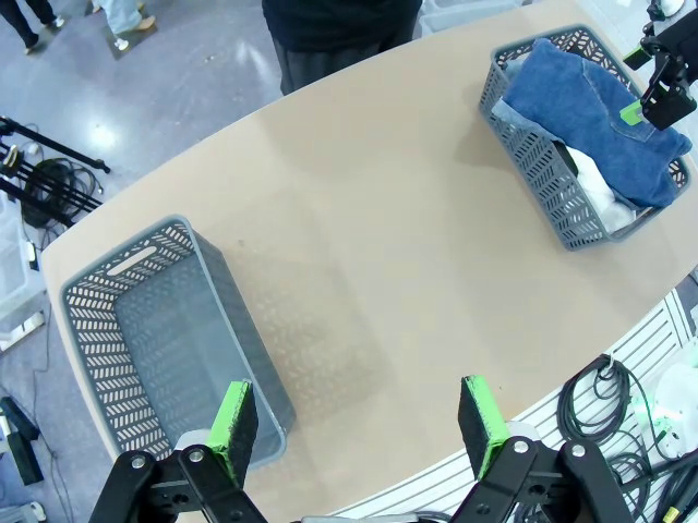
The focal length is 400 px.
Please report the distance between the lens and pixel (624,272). 0.523 m
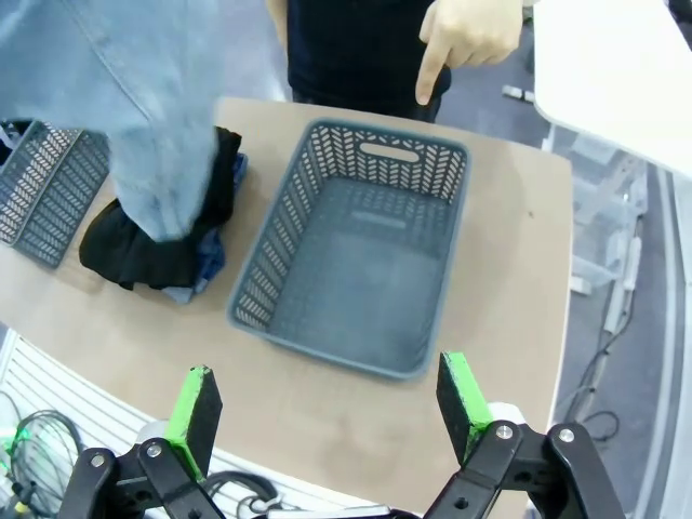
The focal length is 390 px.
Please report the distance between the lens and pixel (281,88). 1.958 m
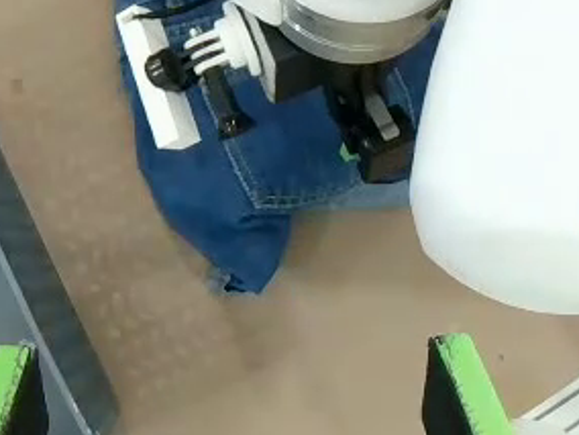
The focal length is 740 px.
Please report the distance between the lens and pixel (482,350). 0.543 m
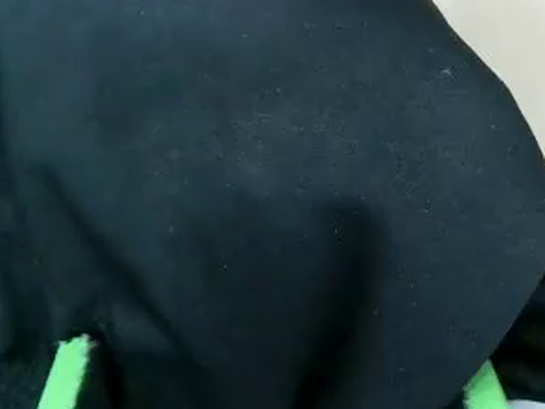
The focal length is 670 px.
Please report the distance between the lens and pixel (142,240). 0.113 m
